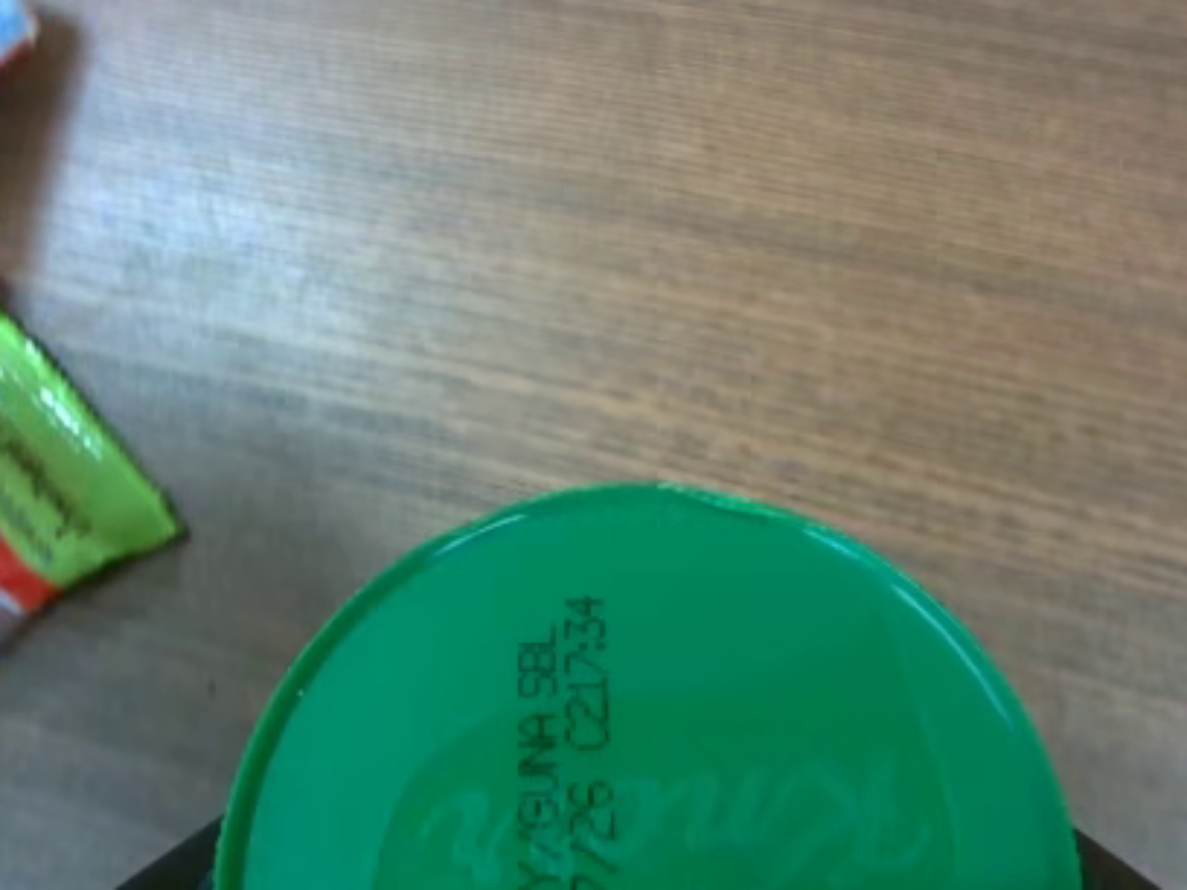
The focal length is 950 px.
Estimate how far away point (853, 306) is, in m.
0.193
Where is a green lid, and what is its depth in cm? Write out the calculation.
Pixel: (647, 783)
Edges: (248, 750), (1040, 750)
Apparent size = 1040 − 248 = 792 px
Actual size ≈ 5.9 cm
Depth = focal length × actual size / apparent size = 950 × 5.9 / 792 = 7.1 cm
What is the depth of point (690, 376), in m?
0.193
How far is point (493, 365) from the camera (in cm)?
19.7
